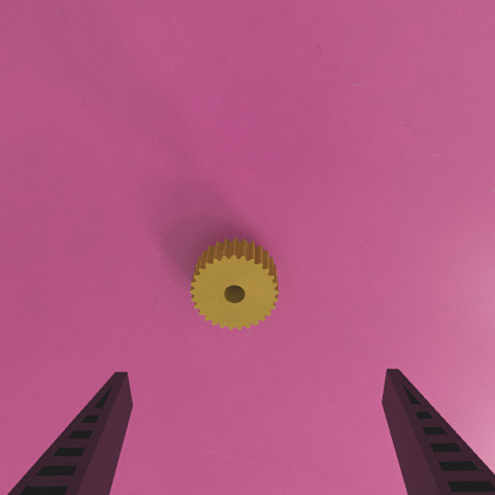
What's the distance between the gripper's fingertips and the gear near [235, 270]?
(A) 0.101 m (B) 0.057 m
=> B
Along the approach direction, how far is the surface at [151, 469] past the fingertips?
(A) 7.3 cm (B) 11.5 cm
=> A
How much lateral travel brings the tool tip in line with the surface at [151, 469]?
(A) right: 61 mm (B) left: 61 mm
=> B
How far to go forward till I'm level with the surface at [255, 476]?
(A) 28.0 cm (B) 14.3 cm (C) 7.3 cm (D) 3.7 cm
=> C
